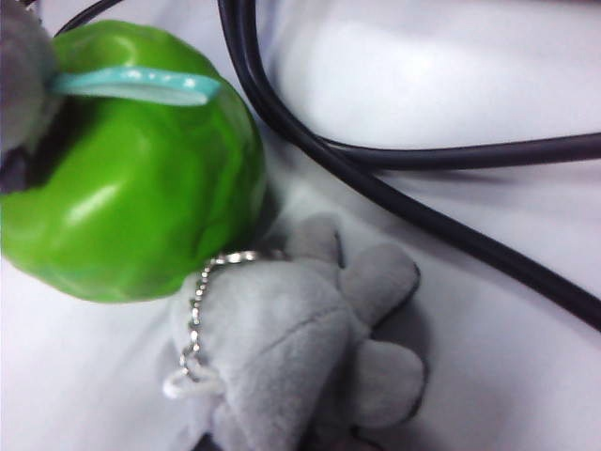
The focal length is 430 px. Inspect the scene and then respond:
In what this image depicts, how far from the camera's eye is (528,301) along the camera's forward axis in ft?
0.392

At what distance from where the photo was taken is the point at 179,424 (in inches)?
5.79

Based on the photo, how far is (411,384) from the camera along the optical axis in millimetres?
98

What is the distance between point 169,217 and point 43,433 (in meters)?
0.126

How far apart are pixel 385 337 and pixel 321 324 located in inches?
1.88

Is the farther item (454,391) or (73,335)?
(73,335)

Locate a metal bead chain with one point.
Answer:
[196,312]

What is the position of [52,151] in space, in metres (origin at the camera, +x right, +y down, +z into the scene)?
(-0.057, -0.016, 0.097)

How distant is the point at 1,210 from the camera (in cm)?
10.3

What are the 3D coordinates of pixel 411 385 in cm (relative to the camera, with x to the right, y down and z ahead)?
(2.4, 3.7, 9.8)

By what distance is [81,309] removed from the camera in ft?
0.573

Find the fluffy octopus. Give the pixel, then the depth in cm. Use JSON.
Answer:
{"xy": [283, 357], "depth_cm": 8.4}

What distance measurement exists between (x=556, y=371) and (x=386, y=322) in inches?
1.81

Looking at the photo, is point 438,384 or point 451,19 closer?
point 438,384

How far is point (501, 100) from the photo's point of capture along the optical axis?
0.447ft

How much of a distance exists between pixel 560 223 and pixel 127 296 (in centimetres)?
12.1

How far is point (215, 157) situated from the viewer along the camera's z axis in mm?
108

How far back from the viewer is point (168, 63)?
0.355 ft

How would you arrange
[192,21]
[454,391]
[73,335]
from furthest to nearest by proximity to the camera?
[192,21] > [73,335] > [454,391]
